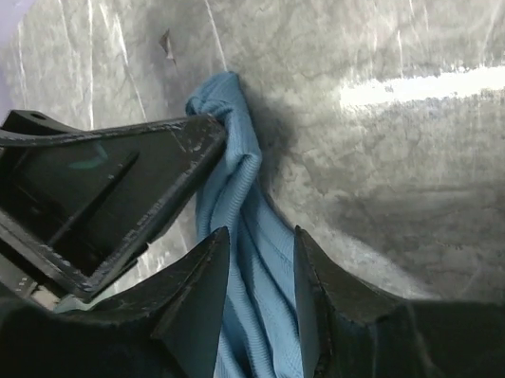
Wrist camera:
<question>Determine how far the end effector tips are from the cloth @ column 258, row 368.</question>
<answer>3.8 inches</answer>
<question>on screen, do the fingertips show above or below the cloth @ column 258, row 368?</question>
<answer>above</answer>
